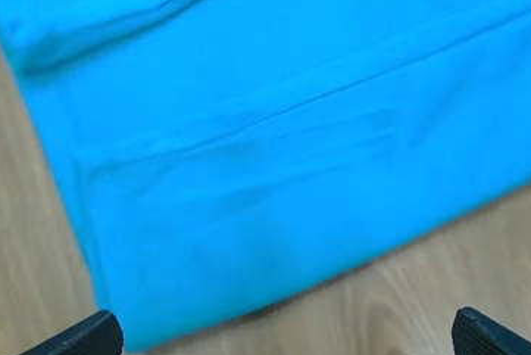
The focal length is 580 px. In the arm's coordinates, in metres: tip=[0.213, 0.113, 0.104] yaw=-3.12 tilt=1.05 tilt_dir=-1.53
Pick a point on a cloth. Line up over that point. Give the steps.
Cloth: at (277, 83)
Going straight down, the gripper lands at: (300, 334)
Gap right in the picture ≈ -0.009 m
Gap up in the picture ≈ 0.110 m
Picture right, in the arm's axes = (cos(yaw), sin(yaw)) = (cos(-3.12), sin(-3.12)) = (-1.000, -0.022)
Picture up, in the arm's axes = (-sin(yaw), cos(yaw)) = (0.022, -1.000)
Move = gap right × picture right + gap up × picture up = -0.009 × (-1.000, -0.022) + 0.110 × (0.022, -1.000) = (0.011, -0.110) m
Goal = tip + move = (0.213, 0.113) + (0.011, -0.110) = (0.224, 0.003) m
Distance to move = √(0.011² + (-0.110)²) = 0.111 m
Lined up already (within 0.02 m)? 0.111 ≥ 0.02, so no
